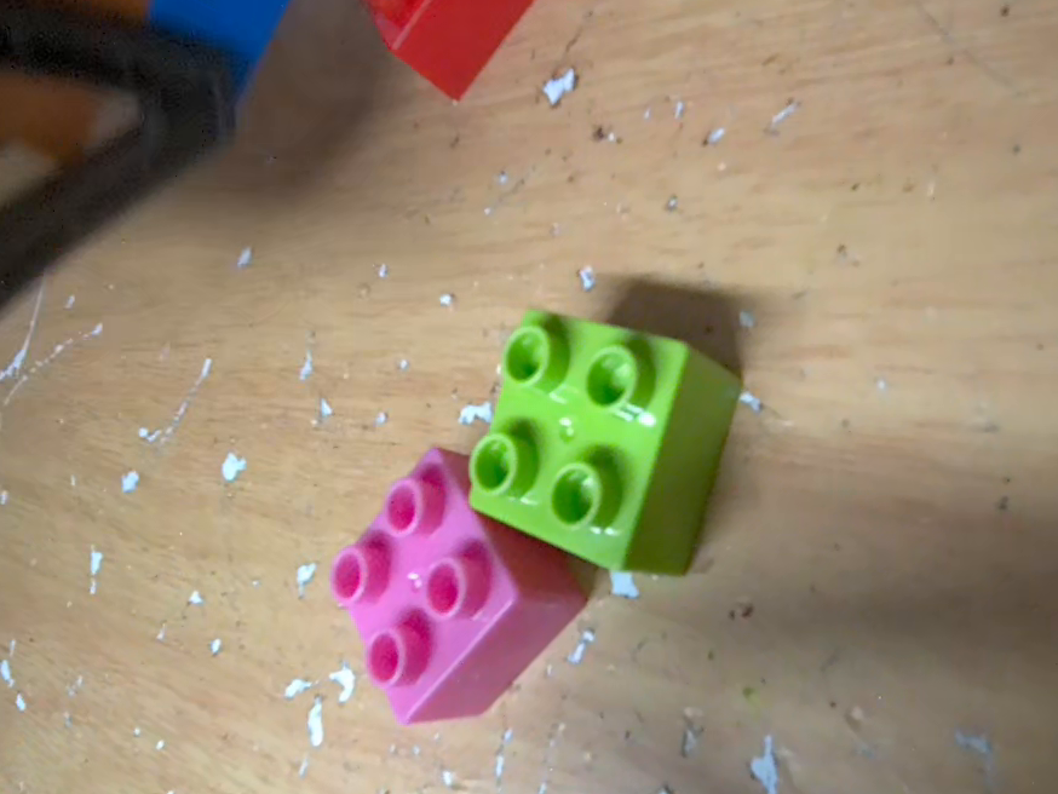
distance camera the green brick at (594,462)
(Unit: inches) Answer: 4.6 in.
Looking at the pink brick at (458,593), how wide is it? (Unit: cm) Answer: 3.5 cm.
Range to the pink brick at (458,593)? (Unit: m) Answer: 0.128 m.
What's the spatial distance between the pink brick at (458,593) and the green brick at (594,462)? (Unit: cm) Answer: 3.1 cm.
